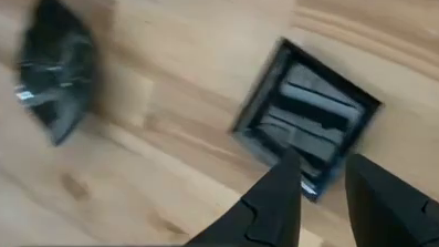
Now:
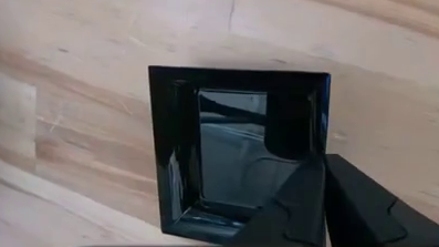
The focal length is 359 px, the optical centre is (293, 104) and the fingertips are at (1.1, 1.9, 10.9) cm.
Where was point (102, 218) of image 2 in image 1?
[180, 172]
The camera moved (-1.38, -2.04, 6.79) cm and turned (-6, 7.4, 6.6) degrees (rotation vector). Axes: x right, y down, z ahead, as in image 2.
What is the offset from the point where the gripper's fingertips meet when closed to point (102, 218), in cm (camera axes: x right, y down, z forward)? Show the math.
Same point in image 1: (180, 172)
Lens distortion: small
Corrected for the turn = (180, 172) rotated by (6, -7.4, -6.6) degrees = (136, 152)
Parallax in y = 152 − 218 = -66 px
Pixels from centre = 152 − 104 = 48 px
Depth = (focal length × move down − pixels from centre × move ahead) / parallax = (359 × (-2.04) − 48 × 6.79) / (-66) = (-732.36 − 325.92) / (-66) = -1058.28 / (-66) = 16.0 cm
Right of the camera ≈ -8.6 cm
Down from the camera ≈ 5.2 cm
From the fingertips = (right, down, depth) − fingertips = (-8.6, 5.2, 16.0) − (1.1, 1.9, 10.9) = (-9.7, 3.3, 5.1) cm
Would the fingertips close on that exact spot? no
